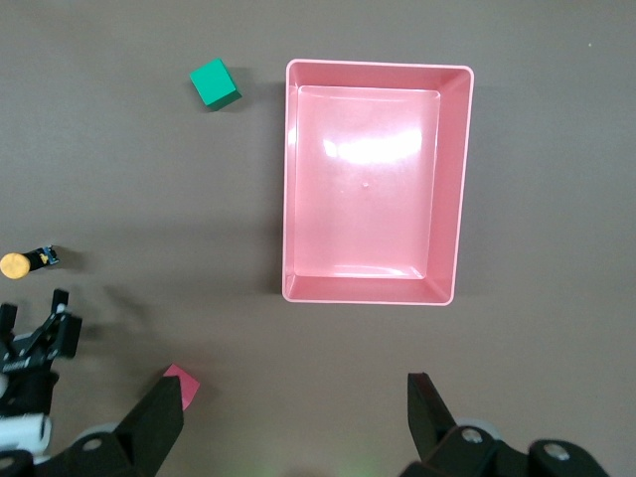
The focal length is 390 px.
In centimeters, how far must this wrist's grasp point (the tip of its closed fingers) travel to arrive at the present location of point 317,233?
46.3

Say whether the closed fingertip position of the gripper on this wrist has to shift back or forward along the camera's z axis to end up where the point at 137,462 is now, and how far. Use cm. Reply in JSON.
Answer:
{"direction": "back", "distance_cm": 5.1}

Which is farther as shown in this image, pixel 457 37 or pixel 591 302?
pixel 591 302

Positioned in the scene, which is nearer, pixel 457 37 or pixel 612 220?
pixel 457 37

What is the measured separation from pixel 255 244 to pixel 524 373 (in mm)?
518

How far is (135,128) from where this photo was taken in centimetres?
58.9

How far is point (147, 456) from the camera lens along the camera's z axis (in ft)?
0.39

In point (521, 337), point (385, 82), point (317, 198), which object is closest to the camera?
point (385, 82)

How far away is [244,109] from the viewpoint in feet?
1.92

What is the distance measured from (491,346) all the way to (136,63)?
28.83 inches

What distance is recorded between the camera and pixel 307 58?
0.57 meters

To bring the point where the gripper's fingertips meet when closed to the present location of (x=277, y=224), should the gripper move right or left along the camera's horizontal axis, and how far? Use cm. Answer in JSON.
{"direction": "left", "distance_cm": 5.8}

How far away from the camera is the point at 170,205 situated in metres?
0.61

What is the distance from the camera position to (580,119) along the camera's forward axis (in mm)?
592

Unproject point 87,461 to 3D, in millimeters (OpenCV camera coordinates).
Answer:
(-59, 56, 97)

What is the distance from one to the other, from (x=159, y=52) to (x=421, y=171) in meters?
0.44

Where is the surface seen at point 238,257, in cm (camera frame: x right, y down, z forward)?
(-13.3, 2.9, 62.8)

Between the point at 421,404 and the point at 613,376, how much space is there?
29.77 inches

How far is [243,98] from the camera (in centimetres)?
58.3

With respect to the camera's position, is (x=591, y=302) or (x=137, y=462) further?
(x=591, y=302)

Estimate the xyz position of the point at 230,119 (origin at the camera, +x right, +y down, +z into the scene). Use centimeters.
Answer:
(-13.9, -18.5, 58.8)

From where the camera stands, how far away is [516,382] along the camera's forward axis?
67.5 centimetres

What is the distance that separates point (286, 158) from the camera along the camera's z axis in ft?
1.66

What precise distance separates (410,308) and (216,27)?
534 millimetres

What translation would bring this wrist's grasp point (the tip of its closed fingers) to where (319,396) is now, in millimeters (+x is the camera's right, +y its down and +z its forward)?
(9, 215, 512)

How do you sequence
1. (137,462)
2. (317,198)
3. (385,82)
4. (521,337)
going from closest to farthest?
(137,462) → (385,82) → (317,198) → (521,337)

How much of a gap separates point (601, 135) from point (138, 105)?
28.34 inches
